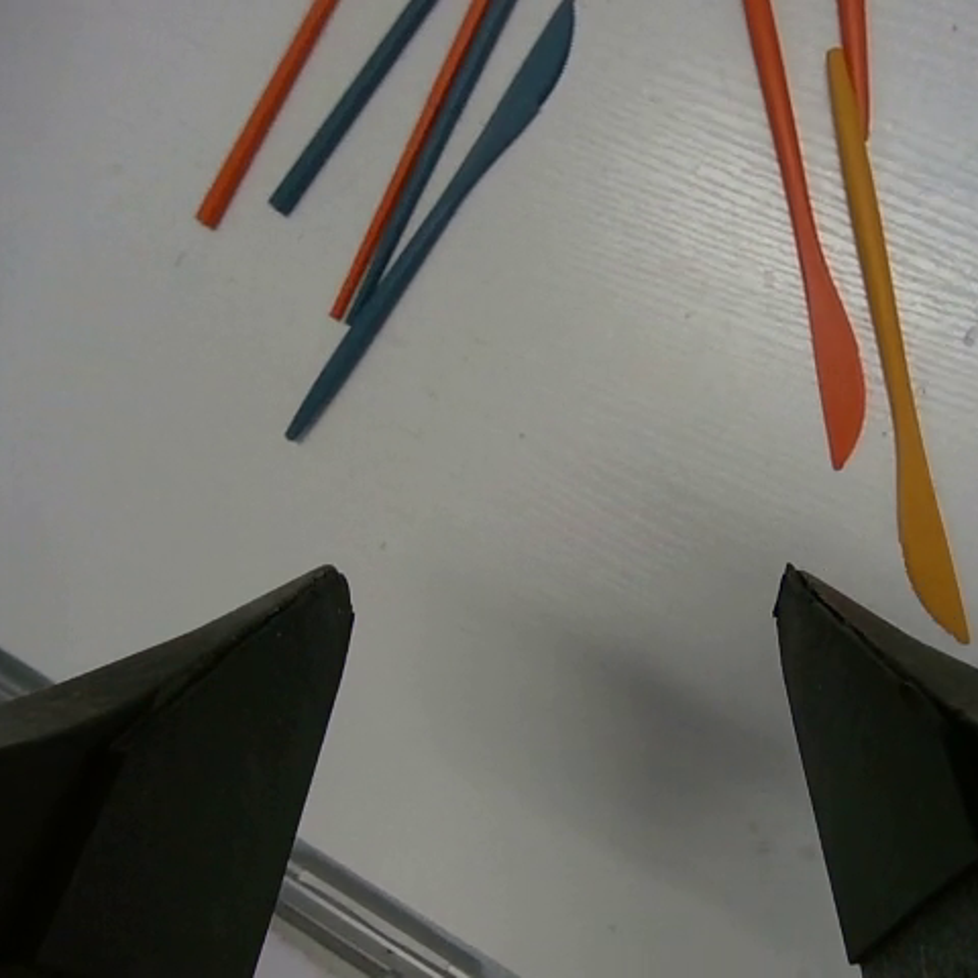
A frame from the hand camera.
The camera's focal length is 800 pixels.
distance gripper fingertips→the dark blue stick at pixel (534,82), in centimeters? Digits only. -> 20
